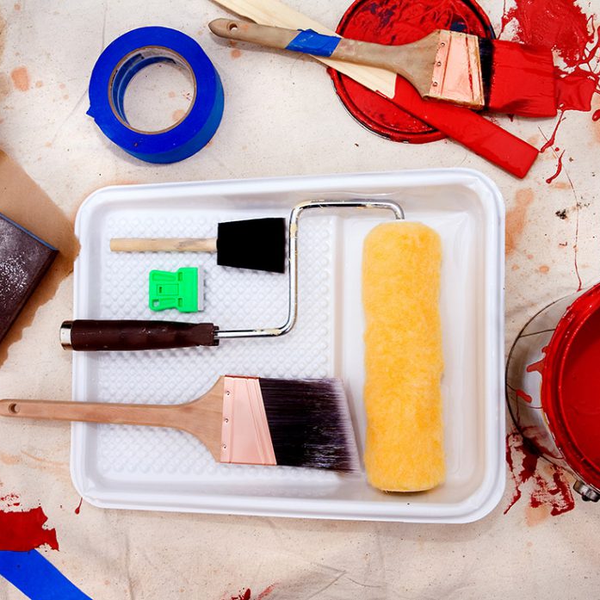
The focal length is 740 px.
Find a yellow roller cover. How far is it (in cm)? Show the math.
Position in the image: (402, 359)
Endpoints: (399, 221), (405, 491)
Size in pixels = √((405 − 399)² + (491 − 221)²) = 270 px
Real size ≈ 22.0 cm
Distance = focal length × real size / size in pixels = 740 × 22.0 / 270 = 60.3 cm
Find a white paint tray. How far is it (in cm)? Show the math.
Position in the image: (293, 352)
Endpoints: (74, 363), (501, 321)
Size in pixels = √((501 − 74)² + (363 − 321)²) = 429 px
Real size ≈ 38.1 cm
Distance = focal length × real size / size in pixels = 740 × 38.1 / 429 = 65.7 cm
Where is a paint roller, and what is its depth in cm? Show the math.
Position in the image: (198, 331)
Endpoints: (65, 347), (404, 215)
Size in pixels = √((404 − 65)² + (347 − 215)²) = 364 px
Real size ≈ 31.0 cm
Distance = focal length × real size / size in pixels = 740 × 31.0 / 364 = 63.0 cm
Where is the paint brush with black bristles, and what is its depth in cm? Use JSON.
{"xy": [236, 420], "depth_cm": 61.9}
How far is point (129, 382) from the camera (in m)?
0.668
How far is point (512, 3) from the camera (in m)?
0.669
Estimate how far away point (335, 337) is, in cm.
64.6
